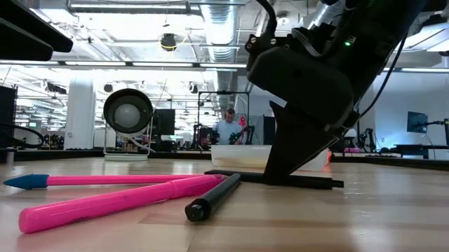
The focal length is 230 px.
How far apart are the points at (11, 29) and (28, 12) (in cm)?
5.8
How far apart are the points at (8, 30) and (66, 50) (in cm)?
5.7
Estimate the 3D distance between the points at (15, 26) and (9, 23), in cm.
0.4
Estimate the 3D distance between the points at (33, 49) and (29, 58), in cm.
0.7
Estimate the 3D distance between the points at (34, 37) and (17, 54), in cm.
1.6
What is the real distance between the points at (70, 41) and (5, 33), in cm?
5.7
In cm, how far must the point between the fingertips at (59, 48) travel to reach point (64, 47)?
2.1
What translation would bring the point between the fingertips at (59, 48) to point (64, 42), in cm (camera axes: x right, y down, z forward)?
-0.8, -1.1, 1.6
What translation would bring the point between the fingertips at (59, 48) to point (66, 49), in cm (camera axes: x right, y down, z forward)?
-0.8, -0.6, 1.9
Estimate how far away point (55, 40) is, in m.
0.198
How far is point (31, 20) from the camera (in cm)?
19.0
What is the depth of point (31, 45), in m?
0.156
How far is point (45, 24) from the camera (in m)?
0.194
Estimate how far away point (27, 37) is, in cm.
15.3
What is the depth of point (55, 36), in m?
0.197
